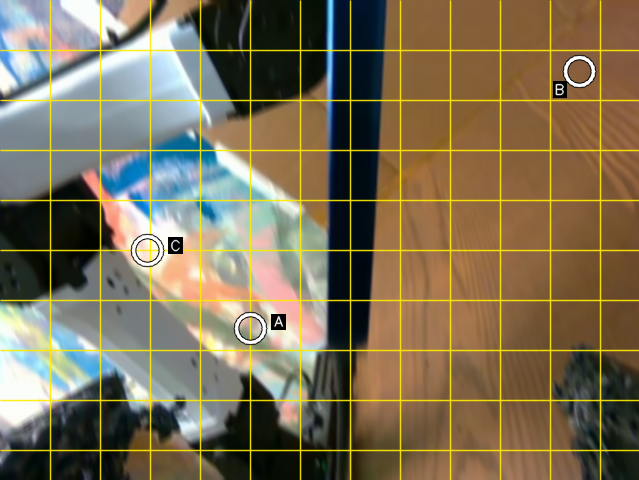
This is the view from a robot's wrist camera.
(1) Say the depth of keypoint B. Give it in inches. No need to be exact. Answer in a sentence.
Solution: Its depth is about 23 inches.
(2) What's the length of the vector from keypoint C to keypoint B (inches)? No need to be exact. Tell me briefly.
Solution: Just about 39 inches.
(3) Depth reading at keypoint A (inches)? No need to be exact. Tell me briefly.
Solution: Close to 47 inches.
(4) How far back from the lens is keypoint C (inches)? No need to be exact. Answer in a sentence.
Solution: Keypoint C sits about 43 inches away.
